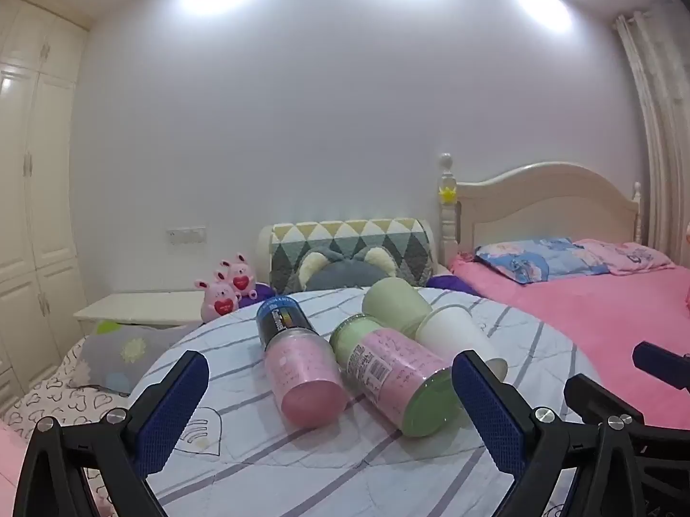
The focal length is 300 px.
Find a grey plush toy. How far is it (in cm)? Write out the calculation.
Pixel: (325, 269)
Edge pixels: (298, 271), (395, 264)
Apparent size = sqrt((395 - 298)^2 + (271 - 264)^2) = 97 px
Real size: about 36.4 cm
Depth = focal length * real size / apparent size = 300 * 36.4 / 97 = 112.6 cm
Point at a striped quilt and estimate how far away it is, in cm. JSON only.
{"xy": [261, 495], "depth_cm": 14.9}
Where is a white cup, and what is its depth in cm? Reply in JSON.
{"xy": [447, 331], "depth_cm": 25.9}
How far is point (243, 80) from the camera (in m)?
1.17
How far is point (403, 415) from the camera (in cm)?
18.7
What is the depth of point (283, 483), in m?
0.16
